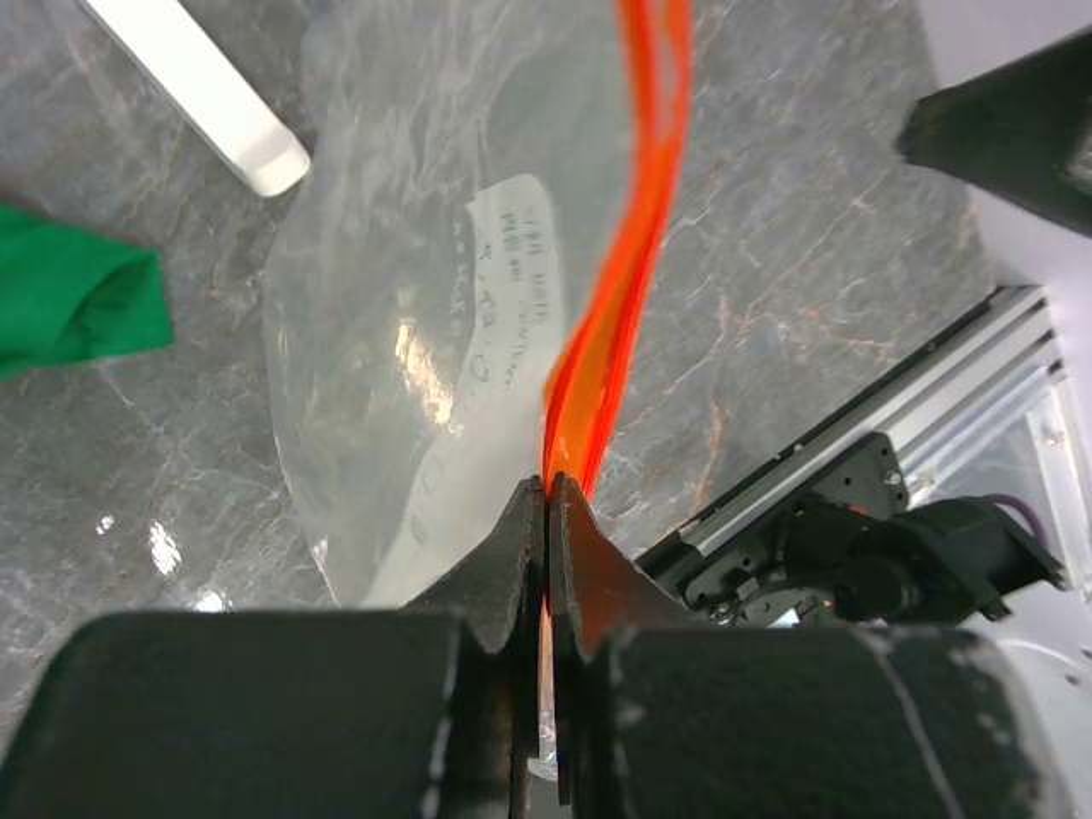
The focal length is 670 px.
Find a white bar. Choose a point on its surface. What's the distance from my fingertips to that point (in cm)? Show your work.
Where the fingertips would meet: pixel (548, 496), depth: about 14.9 cm
White bar: pixel (157, 33), depth: about 27.8 cm
Forward = object depth - fingertip depth = 27.8 - 14.9 = 12.9 cm
Right of the fingertips: about -16.6 cm
Down from the fingertips: about -17.8 cm
Distance = sqrt(forward^2 + right^2 + down^2) = sqrt(12.9^2 + (-16.6)^2 + (-17.8)^2) = 27.5 cm
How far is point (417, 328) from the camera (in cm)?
35.5
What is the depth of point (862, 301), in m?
0.477
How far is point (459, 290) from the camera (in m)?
0.362
